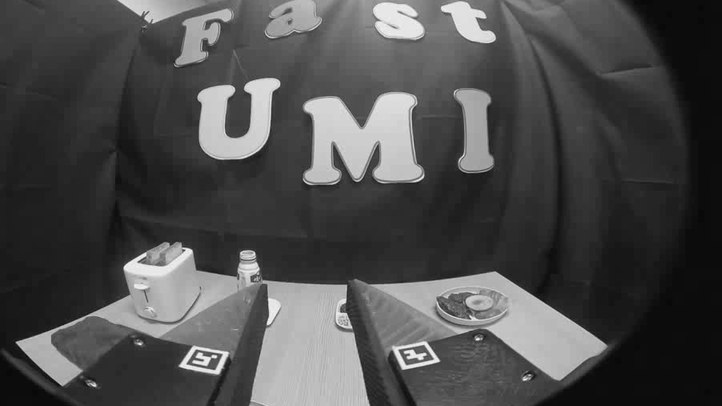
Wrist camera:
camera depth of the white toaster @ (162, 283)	455 millimeters
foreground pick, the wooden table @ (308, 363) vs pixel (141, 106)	the wooden table @ (308, 363)
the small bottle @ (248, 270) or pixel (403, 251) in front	the small bottle @ (248, 270)
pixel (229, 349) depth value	74 millimeters
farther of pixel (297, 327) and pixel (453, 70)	pixel (453, 70)
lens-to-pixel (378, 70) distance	885 millimeters
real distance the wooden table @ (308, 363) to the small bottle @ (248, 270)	307 millimeters
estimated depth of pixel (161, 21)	759 millimeters
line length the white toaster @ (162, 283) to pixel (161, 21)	1518 millimeters
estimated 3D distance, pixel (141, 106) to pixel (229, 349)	1313 millimeters
